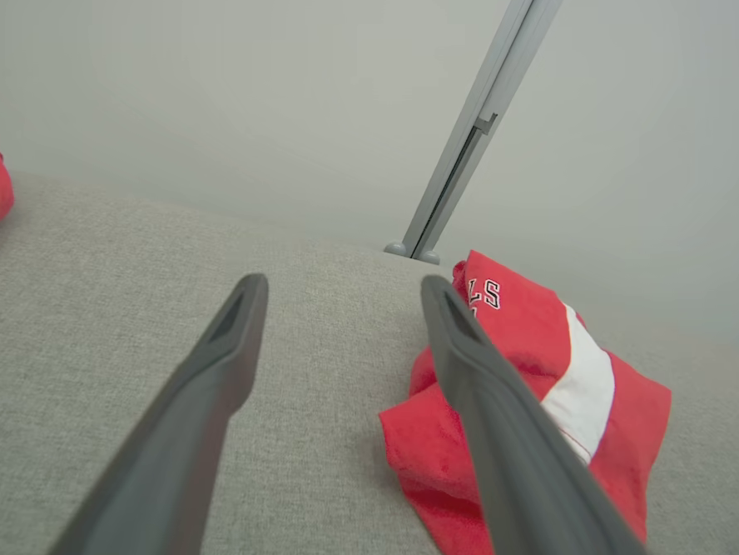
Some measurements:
farther from camera: the spot at (x=367, y=293) than the garment at (x=533, y=338)?

Yes.

closer one? the spot at (x=182, y=442) / the spot at (x=641, y=248)

It's the spot at (x=182, y=442).

Which would the camera see as farther away: the spot at (x=446, y=466) or the spot at (x=345, y=82)?

The spot at (x=345, y=82) is the farther one.

From where this photo was taken, how far away is the spot at (x=558, y=242)? Answer in cm.

Roughly 78.3 cm.

i need the depth for the spot at (x=47, y=511)
Answer in cm.

The depth is 15.3 cm.

